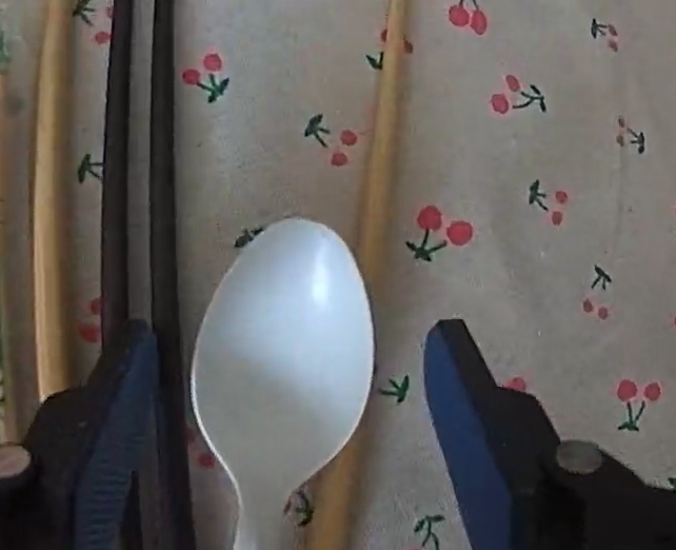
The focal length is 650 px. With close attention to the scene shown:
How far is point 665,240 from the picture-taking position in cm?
17.4

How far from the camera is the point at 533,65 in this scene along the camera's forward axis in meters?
0.170

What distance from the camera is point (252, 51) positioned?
0.147m

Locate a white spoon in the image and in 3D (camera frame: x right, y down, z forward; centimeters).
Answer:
(282, 351), at (-1.1, 1.5, 12.7)

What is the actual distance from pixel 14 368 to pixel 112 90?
64mm

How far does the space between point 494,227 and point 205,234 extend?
0.232 feet

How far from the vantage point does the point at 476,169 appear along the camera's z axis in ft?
0.524

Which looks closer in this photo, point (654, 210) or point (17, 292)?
point (17, 292)

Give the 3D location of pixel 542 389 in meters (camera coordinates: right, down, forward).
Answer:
(0.051, 0.030, 0.156)

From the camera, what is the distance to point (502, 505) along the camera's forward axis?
0.081 m

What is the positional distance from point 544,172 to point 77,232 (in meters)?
0.118

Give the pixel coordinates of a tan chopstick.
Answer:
(54, 101)

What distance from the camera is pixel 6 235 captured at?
0.120 metres

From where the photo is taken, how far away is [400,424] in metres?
0.145

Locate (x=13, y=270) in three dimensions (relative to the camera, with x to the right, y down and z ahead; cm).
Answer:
(-6.6, 0.1, 12.0)

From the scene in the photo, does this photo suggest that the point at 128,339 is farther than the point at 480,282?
No

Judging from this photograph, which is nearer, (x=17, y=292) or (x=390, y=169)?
(x=17, y=292)

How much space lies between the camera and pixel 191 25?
14.4 cm

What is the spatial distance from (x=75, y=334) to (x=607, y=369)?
0.131 m
